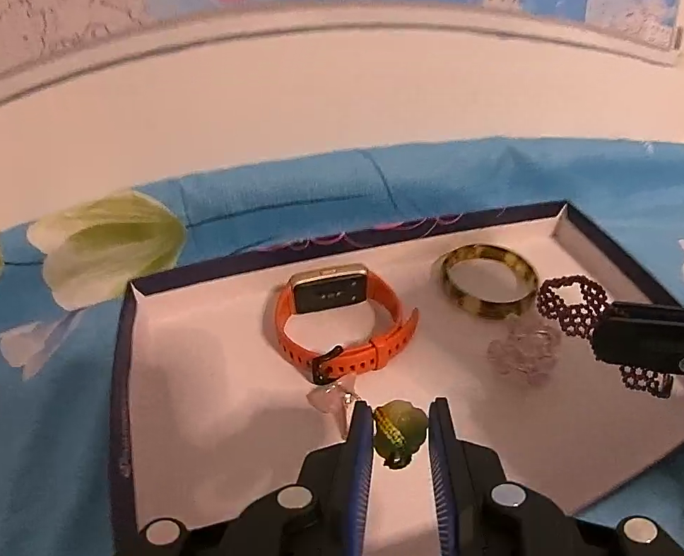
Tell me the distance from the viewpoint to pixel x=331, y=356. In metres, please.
0.196

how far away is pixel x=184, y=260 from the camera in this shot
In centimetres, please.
30.3

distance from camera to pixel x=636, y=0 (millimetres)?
273

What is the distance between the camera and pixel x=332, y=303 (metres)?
0.239

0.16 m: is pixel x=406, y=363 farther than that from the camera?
yes

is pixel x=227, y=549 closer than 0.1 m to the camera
yes

